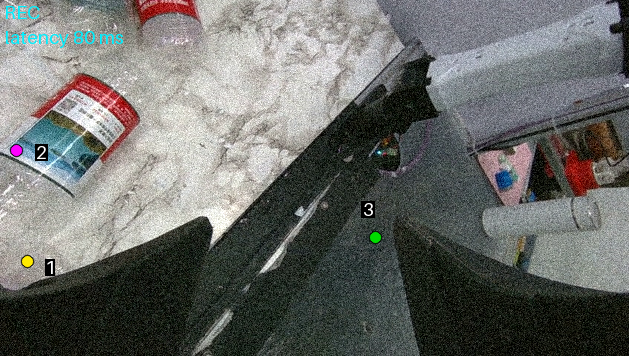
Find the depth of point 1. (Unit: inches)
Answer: 10.6
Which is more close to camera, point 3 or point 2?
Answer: point 2
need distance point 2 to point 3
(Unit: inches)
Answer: 17.6
